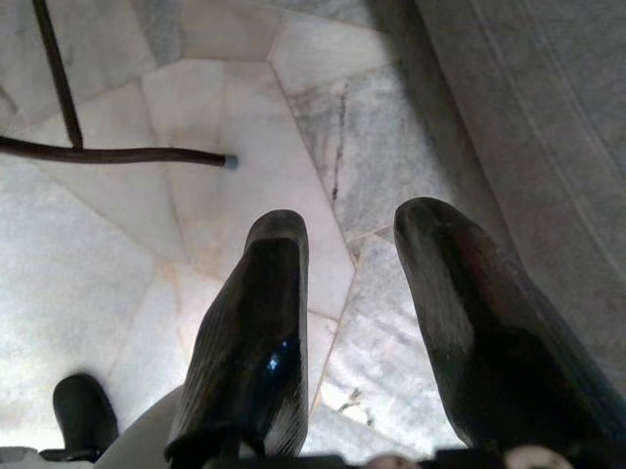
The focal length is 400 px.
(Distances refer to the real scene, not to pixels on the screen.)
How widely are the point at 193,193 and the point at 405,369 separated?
466 mm

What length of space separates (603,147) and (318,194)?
0.43 meters

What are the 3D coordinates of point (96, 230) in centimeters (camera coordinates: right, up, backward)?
(-35.8, -0.1, -64.8)

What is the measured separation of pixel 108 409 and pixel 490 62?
2.285ft

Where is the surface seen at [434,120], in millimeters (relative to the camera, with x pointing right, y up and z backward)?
(209, 188, -685)

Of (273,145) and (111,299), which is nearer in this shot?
(111,299)

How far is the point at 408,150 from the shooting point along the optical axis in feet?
2.38

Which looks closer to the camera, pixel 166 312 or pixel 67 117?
pixel 67 117

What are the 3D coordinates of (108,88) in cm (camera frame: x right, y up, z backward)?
(-36.2, 24.8, -69.2)

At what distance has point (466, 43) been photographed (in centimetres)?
44.7

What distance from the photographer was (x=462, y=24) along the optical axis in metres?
0.45

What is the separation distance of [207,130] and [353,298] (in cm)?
38.8

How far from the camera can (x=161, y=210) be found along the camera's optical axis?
2.177ft

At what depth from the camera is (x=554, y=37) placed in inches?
13.69

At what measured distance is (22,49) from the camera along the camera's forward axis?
0.69 m

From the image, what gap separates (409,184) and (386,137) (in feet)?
0.32

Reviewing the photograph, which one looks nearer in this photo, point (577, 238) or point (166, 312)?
point (577, 238)

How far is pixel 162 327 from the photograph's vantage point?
0.63 m

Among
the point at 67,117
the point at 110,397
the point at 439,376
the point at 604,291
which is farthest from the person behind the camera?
the point at 110,397

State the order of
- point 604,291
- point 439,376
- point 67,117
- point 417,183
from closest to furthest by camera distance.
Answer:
point 439,376, point 604,291, point 67,117, point 417,183

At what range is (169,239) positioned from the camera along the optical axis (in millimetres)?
656

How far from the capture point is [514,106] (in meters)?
0.40

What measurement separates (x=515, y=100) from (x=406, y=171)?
0.32 metres
